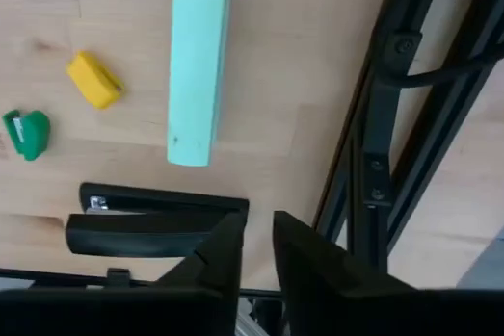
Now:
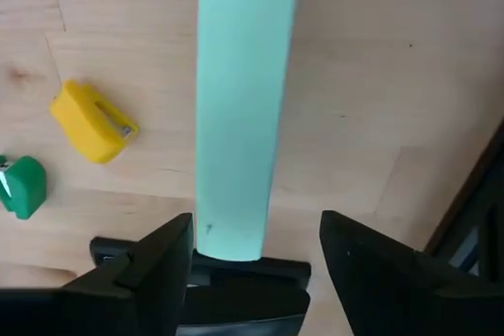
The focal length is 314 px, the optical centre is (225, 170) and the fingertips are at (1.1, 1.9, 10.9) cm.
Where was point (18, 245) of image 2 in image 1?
[15, 195]
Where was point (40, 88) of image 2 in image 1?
[57, 57]
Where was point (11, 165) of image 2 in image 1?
[24, 116]
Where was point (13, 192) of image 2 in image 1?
[26, 135]
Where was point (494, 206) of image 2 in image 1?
[352, 138]
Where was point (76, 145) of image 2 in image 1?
[84, 94]
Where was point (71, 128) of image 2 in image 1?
[82, 81]
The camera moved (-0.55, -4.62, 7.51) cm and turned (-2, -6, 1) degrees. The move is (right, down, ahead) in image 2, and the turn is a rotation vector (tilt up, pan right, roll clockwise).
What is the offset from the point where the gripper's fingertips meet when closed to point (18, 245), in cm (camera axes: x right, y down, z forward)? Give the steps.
In image 1: (15, 195)
Lens distortion: small
Corrected for the turn = (15, 195) rotated by (2, 6, -1) degrees = (60, 186)
Disparity in y = 186 - 245 = -59 px
Pixels from centre = 186 - 170 = 16 px
Depth = (focal length * move down - pixels from centre * move ahead) / disparity = (314 * (-4.62) - 16 * 7.51) / (-59) = (-1450.68 - 120.16) / (-59) = -1570.84 / (-59) = 26.6 cm
Right of the camera ≈ -17.7 cm
Down from the camera ≈ 6.5 cm
From the fingertips = (right, down, depth) - fingertips = (-17.7, 6.5, 26.6) - (1.1, 1.9, 10.9) = (-18.8, 4.6, 15.7) cm
Between the fingers? no
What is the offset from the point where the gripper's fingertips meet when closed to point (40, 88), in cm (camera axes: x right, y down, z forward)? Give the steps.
In image 1: (57, 57)
Lens distortion: small
Corrected for the turn = (57, 57) rotated by (2, 6, -1) degrees = (93, 53)
Disparity in x = 93 - 40 = 53 px
Pixels from centre = 93 - 225 = -132 px
Depth = (focal length * move right - pixels from centre * move ahead) / disparity = (314 * (-0.55) - (-132) * 7.51) / 53 = (-172.7 - (-991.32)) / 53 = 818.62 / 53 = 15.4 cm
Right of the camera = (x - centre x) * depth / focal length = (40 - 225) * 15.4 / 314 = -9.1 cm
Down from the camera = (y - centre y) * depth / focal length = (88 - 170) * 15.4 / 314 = -4.0 cm
From the fingertips = (right, down, depth) - fingertips = (-9.1, -4.0, 15.4) - (1.1, 1.9, 10.9) = (-10.2, -5.9, 4.5) cm
Between the fingers? no
